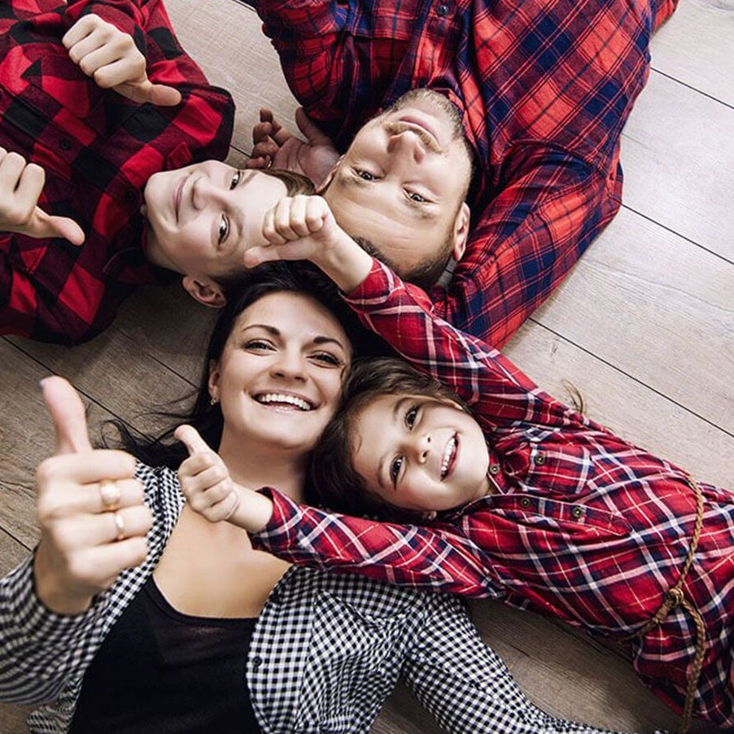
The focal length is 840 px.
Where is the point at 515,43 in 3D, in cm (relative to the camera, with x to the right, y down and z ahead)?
(22, -49, 127)

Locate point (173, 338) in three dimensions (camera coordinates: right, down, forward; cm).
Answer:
(-31, -5, 136)

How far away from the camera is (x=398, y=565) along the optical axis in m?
1.08

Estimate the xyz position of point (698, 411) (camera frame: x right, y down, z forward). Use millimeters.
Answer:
(506, 68, 1289)

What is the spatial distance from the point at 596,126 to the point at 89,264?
2.58 ft

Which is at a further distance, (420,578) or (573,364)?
(573,364)

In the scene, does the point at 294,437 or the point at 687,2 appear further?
the point at 687,2

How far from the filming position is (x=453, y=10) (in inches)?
51.5

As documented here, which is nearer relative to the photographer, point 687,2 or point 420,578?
point 420,578

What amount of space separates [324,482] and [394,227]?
0.36m

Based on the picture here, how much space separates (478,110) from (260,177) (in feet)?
1.17

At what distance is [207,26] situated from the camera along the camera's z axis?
56.8 inches

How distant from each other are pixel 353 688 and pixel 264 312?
52 cm

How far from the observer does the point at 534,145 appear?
1283mm

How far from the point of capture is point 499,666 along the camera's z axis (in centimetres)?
117

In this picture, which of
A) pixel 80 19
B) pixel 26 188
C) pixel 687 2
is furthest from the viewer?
pixel 687 2

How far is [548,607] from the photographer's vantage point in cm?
115

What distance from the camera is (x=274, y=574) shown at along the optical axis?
1126 millimetres

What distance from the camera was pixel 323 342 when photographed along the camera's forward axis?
112cm

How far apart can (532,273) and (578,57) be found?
0.33m

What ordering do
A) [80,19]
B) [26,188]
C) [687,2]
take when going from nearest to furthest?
1. [26,188]
2. [80,19]
3. [687,2]

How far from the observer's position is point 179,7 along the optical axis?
1.45 metres

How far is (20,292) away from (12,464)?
0.29 meters
